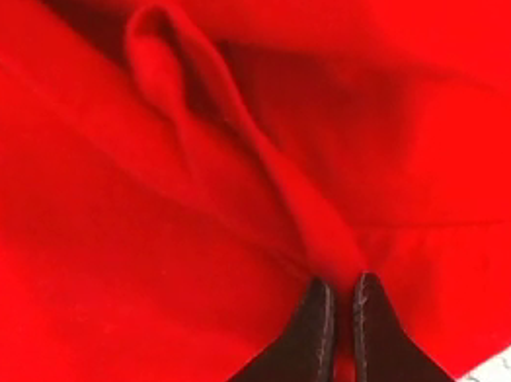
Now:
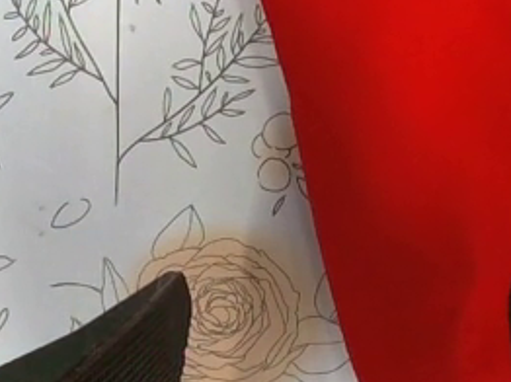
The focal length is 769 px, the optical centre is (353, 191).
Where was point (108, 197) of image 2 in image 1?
out of view
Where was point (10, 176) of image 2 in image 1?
out of view
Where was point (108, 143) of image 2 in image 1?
out of view
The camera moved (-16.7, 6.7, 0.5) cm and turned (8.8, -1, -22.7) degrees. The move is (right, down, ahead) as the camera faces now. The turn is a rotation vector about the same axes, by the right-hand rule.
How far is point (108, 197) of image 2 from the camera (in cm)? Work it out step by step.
In image 1: out of view, so can't triangulate
Depth ≈ 18.3 cm
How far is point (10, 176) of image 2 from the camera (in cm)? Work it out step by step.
In image 1: out of view, so can't triangulate
Depth ≈ 18.1 cm
